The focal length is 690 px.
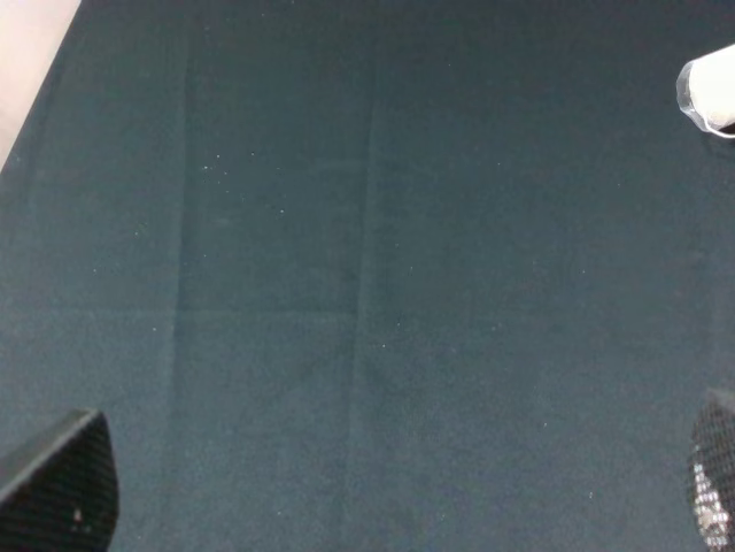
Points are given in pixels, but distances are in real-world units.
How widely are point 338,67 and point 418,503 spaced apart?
0.308m

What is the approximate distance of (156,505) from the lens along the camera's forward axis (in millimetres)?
349

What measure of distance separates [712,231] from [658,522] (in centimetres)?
18.9

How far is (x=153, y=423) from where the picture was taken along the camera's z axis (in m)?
0.369

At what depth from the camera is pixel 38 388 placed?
37.7cm

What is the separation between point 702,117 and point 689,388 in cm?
19.5

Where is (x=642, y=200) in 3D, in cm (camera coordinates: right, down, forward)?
(17.2, -5.1, 45.0)

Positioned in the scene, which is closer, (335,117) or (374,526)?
(374,526)

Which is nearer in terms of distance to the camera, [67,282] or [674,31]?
[67,282]

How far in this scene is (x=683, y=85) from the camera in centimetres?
48.7

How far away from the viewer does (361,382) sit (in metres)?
0.382

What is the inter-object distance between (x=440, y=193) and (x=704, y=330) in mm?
175

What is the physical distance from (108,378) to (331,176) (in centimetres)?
18.3

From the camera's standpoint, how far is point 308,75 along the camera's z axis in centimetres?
49.7

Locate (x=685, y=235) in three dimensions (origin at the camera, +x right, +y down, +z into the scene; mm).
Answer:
(194, -28, 437)

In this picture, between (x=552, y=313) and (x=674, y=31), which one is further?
(x=674, y=31)

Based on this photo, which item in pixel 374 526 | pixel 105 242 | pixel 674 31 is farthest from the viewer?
pixel 674 31

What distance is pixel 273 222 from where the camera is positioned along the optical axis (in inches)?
17.07

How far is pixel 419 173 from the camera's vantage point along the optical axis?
1.497ft

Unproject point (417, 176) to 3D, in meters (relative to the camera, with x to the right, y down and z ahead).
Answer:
(0.028, -0.068, 0.455)

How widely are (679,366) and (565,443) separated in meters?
0.083

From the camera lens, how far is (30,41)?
50.5 centimetres

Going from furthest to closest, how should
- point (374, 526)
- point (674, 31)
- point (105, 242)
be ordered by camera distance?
point (674, 31)
point (105, 242)
point (374, 526)
